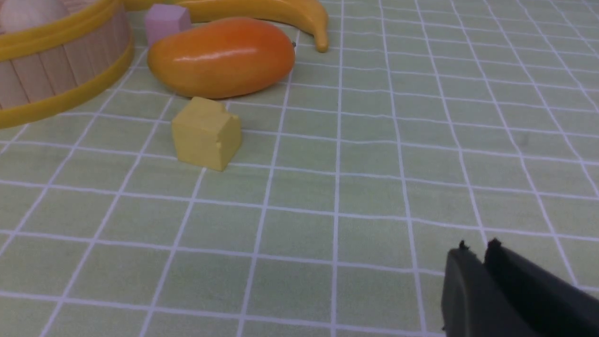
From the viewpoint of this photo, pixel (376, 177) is 32 cm away.
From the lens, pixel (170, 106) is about 37 cm away.
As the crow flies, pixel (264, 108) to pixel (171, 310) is 19 cm.
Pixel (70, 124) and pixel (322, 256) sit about 23 cm from each other.
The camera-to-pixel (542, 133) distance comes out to 37 cm.
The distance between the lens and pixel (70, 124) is 34 cm.
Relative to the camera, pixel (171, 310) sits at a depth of 24 cm.
